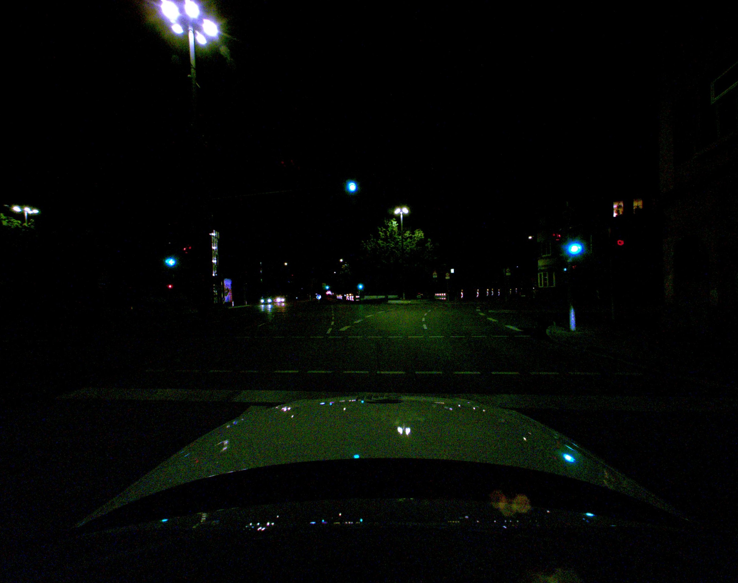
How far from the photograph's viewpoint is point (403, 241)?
46001mm

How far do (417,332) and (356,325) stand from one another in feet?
11.4

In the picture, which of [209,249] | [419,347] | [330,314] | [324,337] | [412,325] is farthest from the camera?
[209,249]

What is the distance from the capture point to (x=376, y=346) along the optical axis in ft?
26.0

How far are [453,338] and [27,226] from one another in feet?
149

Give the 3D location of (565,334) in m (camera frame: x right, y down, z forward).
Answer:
(6.22, 1.36, 8.65)

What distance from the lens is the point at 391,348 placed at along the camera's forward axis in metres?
7.49

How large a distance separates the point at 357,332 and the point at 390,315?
25.1 ft

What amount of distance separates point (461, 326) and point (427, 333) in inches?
97.8

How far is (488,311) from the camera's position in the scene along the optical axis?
18045mm

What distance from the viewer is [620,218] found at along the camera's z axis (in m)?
24.6

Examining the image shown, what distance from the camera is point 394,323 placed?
532 inches

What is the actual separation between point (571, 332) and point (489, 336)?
8.90ft

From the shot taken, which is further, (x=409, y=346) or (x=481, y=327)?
(x=481, y=327)

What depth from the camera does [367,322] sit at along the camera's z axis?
1435 centimetres

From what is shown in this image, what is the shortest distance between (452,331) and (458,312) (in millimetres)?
8368

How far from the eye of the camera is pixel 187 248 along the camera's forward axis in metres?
60.6

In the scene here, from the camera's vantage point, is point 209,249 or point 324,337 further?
point 209,249

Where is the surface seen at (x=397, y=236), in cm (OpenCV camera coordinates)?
(423, -802, 4060)

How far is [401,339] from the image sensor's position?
903 cm

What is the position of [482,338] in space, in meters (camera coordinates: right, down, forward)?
(3.57, 1.46, 8.67)

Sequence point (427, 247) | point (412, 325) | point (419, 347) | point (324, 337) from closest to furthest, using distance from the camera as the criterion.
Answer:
point (419, 347)
point (324, 337)
point (412, 325)
point (427, 247)

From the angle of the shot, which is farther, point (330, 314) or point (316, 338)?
point (330, 314)
